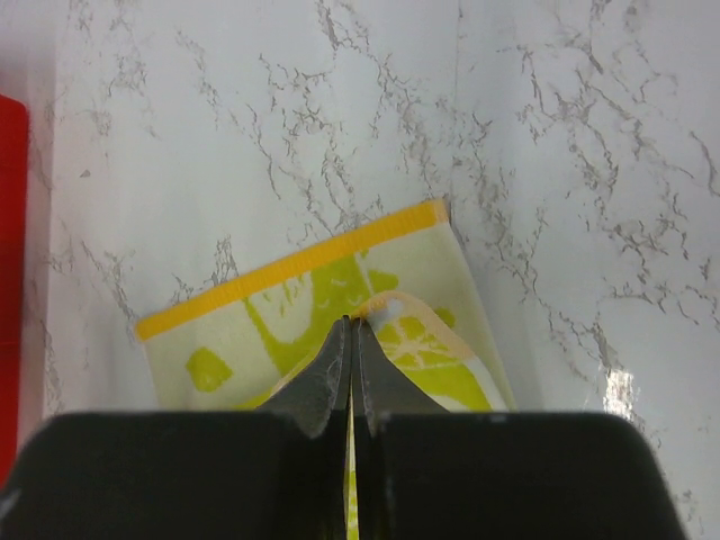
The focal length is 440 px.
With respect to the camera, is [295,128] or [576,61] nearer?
[576,61]

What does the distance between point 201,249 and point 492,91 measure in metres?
0.210

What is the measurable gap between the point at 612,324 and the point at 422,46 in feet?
0.591

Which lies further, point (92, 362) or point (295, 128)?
point (92, 362)

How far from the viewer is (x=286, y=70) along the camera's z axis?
0.925 feet

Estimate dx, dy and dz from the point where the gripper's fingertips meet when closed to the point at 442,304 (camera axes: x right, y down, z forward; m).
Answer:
(0.049, -0.002, 0.094)

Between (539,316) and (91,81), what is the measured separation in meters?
0.375

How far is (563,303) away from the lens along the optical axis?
0.220m

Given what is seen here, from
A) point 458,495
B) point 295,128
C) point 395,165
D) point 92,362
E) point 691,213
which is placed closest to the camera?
point 458,495

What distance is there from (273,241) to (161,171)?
0.111m

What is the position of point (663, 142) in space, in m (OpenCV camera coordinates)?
(0.144, -0.061, 0.205)

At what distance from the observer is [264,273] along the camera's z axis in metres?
0.285

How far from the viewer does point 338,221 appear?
0.267 metres

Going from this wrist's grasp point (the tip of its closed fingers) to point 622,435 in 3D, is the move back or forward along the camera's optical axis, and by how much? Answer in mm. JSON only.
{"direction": "back", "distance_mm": 116}

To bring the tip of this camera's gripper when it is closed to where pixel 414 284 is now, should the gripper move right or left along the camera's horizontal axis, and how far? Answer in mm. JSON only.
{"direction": "right", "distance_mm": 34}

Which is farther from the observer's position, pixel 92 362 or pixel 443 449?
pixel 92 362

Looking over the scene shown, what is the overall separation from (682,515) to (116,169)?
1.345 ft

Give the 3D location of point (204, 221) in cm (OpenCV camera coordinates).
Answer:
(-10.7, -3.5, 30.5)

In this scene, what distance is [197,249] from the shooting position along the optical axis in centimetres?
30.7

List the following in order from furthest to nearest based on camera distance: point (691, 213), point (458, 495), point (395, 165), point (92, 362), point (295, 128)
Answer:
point (92, 362) → point (295, 128) → point (395, 165) → point (691, 213) → point (458, 495)

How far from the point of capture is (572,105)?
22.0cm

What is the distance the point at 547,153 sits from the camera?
0.224m

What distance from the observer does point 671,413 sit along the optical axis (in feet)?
0.664

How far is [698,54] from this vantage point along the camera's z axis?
200 mm

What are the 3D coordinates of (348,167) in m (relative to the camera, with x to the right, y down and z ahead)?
(-0.006, -0.063, 0.265)

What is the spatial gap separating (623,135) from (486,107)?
2.68 inches

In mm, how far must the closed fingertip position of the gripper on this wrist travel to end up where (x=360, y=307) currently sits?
109
